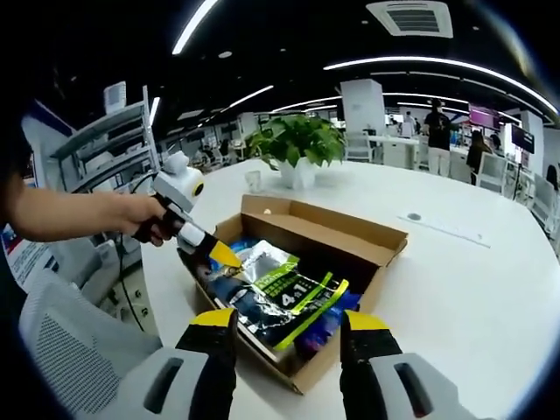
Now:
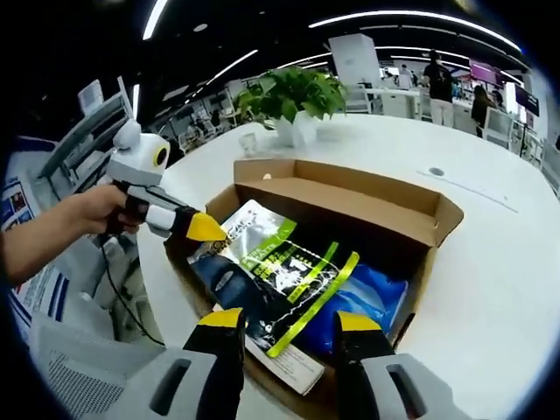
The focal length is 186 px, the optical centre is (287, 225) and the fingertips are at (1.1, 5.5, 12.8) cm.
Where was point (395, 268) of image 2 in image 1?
[355, 284]
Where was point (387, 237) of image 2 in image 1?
[348, 259]
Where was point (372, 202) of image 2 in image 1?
[347, 238]
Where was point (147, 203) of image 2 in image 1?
[183, 221]
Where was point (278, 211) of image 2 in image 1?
[273, 238]
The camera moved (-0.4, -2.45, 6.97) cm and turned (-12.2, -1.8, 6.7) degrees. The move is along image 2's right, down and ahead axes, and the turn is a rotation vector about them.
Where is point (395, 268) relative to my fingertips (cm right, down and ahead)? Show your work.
Match in image 1: (355, 284)
Lens distortion: significant, but it mostly cancels in the depth
Corrected for the turn = (355, 284) rotated by (12.2, 1.8, -6.7) degrees = (363, 235)
Disparity in y = 235 - 268 = -33 px
Pixels from centre = 235 - 225 = 10 px
Depth = (focal length · move down - pixels from centre · move ahead) / disparity = (186 · (-2.45) - 10 · 6.97) / (-33) = (-455.7 - 69.7) / (-33) = -525.4 / (-33) = 15.9 cm
Right of the camera ≈ 10.6 cm
Down from the camera ≈ 4.3 cm
From the fingertips = (right, down, depth) - fingertips = (10.6, 4.3, 15.9) - (1.1, 5.5, 12.8) = (9.5, -1.2, 3.1) cm
If I closed now, would that point be between the fingertips? no
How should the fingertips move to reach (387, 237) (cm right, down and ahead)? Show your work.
Match in image 1: (348, 259)
Lens distortion: too large to triangulate
Depth by eye ≈ 14.8 cm
Right of the camera ≈ 8.8 cm
Down from the camera ≈ 1.1 cm
From the fingertips = (right, down, depth) - fingertips = (8.8, 1.1, 14.8) - (1.1, 5.5, 12.8) = (7.7, -4.4, 2.0) cm
If I closed now, would that point be between the fingertips? no
